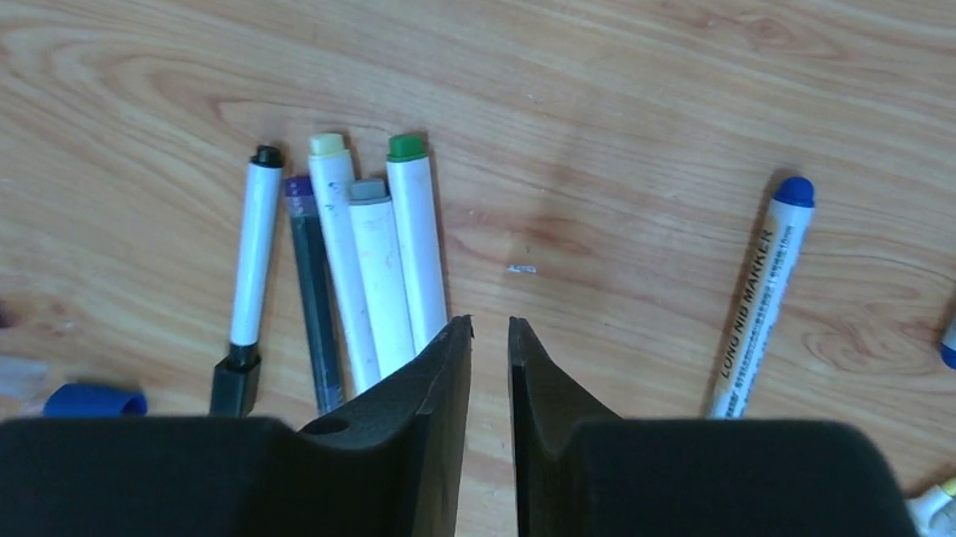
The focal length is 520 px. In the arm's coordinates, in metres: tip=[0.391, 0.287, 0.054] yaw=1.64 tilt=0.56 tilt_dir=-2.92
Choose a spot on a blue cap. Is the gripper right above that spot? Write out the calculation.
Blue cap: pixel (84, 399)
Where the gripper would land: (501, 290)
Offset right in the picture: about -0.163 m
Offset up in the picture: about -0.049 m
Picture right, in the arm's axes = (cos(yaw), sin(yaw)) = (cos(1.64), sin(1.64)) = (-0.069, 0.998)
Picture up, in the arm's axes = (-sin(yaw), cos(yaw)) = (-0.998, -0.069)
Move = offset right * picture right + offset up * picture up = -0.163 * (-0.069, 0.998) + (-0.049) * (-0.998, -0.069) = (0.060, -0.159) m
Goal = tip + move = (0.391, 0.287) + (0.060, -0.159) = (0.451, 0.128) m
Distance to move = sqrt(0.060^2 + (-0.159)^2) = 0.170 m
Lined up (within 0.02 m)? 0.170 >= 0.02, so no
